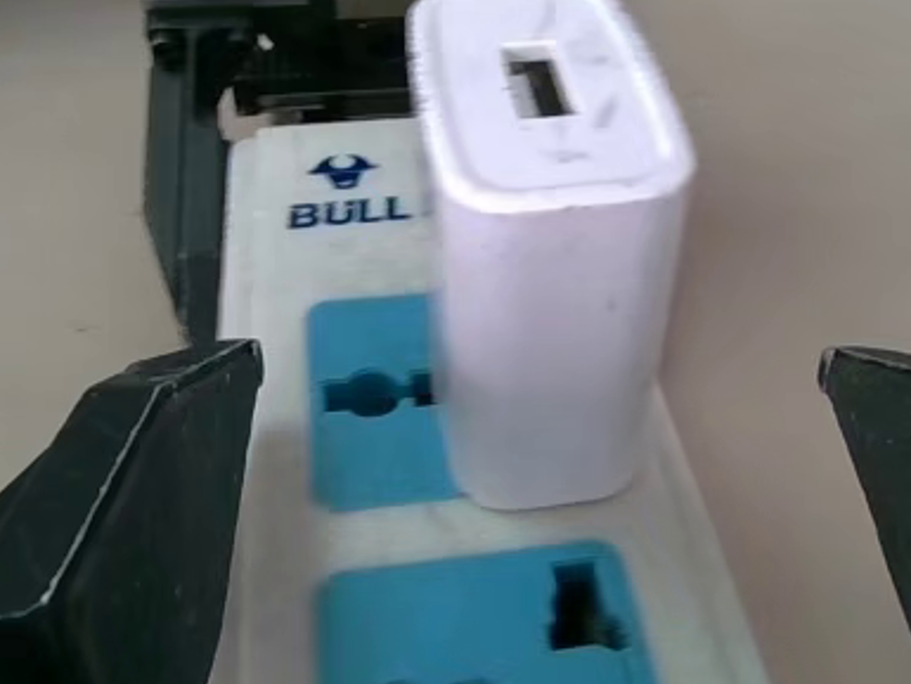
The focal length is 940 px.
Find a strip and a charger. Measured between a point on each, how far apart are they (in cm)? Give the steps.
Strip: at (505, 661), depth ≈ 10.0 cm
Charger: at (552, 244), depth ≈ 9.3 cm
Offset in the image plane ≈ 4.5 cm
Depth offset = 10.0 − 9.3 = 0.7 cm
Total distance = √(offset in the image plane² + depth offset²) = √(4.5² + 0.7²) = 4.6 cm
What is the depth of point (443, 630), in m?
0.103
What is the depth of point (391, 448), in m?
0.122
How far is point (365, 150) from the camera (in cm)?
16.4
